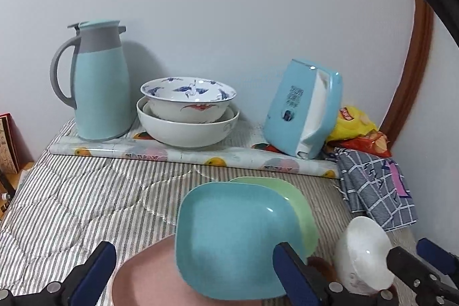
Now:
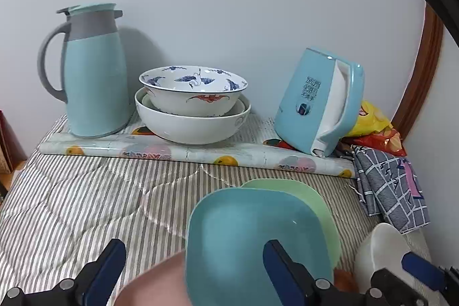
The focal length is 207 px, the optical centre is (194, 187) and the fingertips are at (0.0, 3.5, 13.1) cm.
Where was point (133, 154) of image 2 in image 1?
[134, 155]
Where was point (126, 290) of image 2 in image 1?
[126, 266]
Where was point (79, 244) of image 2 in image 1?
[85, 230]
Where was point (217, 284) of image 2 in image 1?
[205, 263]
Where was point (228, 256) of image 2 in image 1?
[212, 239]
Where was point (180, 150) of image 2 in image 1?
[175, 153]
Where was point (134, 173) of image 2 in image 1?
[135, 172]
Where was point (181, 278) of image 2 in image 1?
[172, 258]
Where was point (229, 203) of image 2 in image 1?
[213, 196]
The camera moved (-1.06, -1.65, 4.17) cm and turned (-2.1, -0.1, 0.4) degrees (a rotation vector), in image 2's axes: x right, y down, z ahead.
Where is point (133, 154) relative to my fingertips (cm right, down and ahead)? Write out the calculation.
Match in image 1: (134, 155)
Lens distortion: small
Corrected for the turn = (134, 155) rotated by (2.1, 0.1, -0.4) degrees = (134, 148)
Parallax in y = 148 − 154 = -6 px, too small to triangulate
Depth ≈ 30.2 cm
Right of the camera ≈ -9.4 cm
Down from the camera ≈ -5.0 cm
Offset = (right, down, depth) − fingertips = (-9.4, -5.0, 30.2) − (0.0, 3.5, 13.1) = (-9.4, -8.5, 17.1) cm
If I closed now, would that point be between the fingertips? no
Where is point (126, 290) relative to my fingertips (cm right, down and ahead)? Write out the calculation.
Match in image 1: (126, 266)
Lens distortion: too large to triangulate
Depth ≈ 17.1 cm
Right of the camera ≈ -6.4 cm
Down from the camera ≈ 9.7 cm
Offset = (right, down, depth) − fingertips = (-6.4, 9.7, 17.1) − (0.0, 3.5, 13.1) = (-6.4, 6.2, 4.0) cm
If I closed now, would that point be between the fingertips? no
